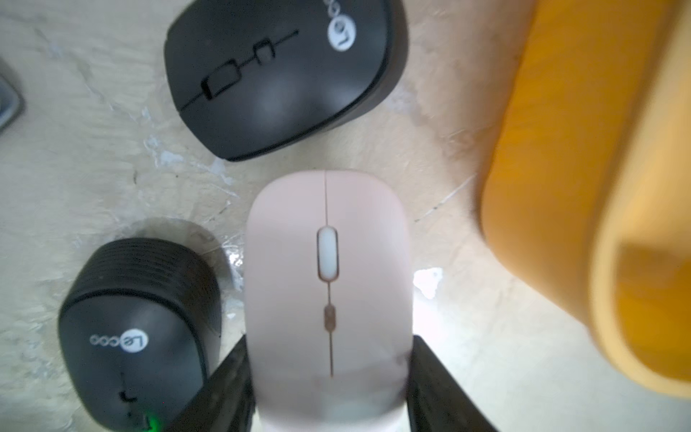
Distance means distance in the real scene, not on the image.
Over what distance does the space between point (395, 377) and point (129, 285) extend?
10.2 centimetres

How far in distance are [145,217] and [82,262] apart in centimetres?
3.7

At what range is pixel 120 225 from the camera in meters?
0.112

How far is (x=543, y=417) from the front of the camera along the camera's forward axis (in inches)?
6.30

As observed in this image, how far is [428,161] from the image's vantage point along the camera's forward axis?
122 mm

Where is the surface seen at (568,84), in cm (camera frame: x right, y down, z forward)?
(7.8, -3.9, 8.1)

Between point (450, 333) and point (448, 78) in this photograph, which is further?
point (450, 333)

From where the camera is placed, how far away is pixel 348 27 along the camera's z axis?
0.082 metres

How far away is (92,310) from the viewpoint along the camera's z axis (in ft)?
0.299

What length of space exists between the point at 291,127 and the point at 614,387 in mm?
257

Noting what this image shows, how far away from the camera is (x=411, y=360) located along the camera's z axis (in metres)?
0.080

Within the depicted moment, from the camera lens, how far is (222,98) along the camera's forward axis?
0.286 feet

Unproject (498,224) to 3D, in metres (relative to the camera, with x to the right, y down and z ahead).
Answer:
(0.073, 0.006, 0.107)

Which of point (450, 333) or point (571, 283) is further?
point (450, 333)

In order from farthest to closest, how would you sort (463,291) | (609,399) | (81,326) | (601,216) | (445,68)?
1. (609,399)
2. (463,291)
3. (445,68)
4. (81,326)
5. (601,216)

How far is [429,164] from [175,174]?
0.399 feet

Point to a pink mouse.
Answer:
(329,292)

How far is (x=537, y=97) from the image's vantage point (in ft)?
0.316
